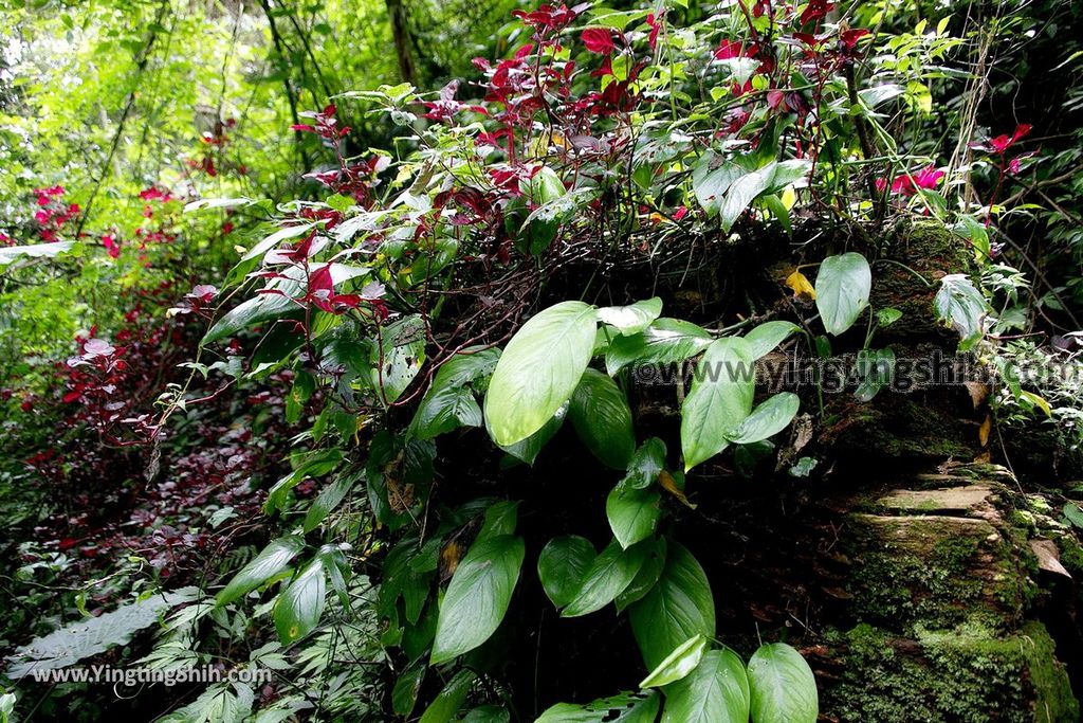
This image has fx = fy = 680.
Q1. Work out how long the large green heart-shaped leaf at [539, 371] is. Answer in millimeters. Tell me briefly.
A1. around 181 mm

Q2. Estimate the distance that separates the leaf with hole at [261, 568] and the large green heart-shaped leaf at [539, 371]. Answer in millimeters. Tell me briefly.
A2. That's roughly 653 mm.

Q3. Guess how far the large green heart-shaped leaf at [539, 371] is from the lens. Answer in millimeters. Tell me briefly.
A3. Approximately 750 mm.

